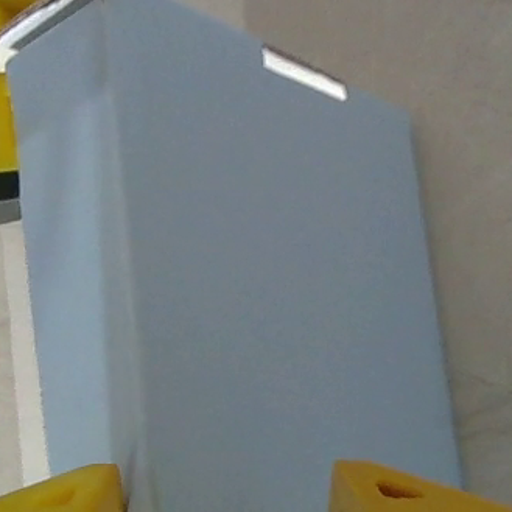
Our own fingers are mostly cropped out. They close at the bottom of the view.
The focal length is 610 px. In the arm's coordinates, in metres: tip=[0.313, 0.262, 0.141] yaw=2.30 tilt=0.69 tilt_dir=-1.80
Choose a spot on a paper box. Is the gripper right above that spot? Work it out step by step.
Paper box: pixel (254, 358)
Going straight down, the gripper lands at: (282, 461)
Error right in the picture ≈ -0.005 m
Error up in the picture ≈ 0.020 m
Picture right, in the arm's axes = (cos(yaw), sin(yaw)) = (cos(2.30), sin(2.30)) = (-0.666, 0.746)
Picture up, in the arm's axes = (-sin(yaw), cos(yaw)) = (-0.746, -0.666)
Move = error right × picture right + error up × picture up = -0.005 × (-0.666, 0.746) + 0.020 × (-0.746, -0.666) = (-0.012, -0.017) m
New position = tip + move = (0.313, 0.262) + (-0.012, -0.017) = (0.301, 0.245) m
Distance to move = √((-0.012)² + (-0.017)²) = 0.021 m
Lined up (within 0.02 m)? 0.021 ≥ 0.02, so no
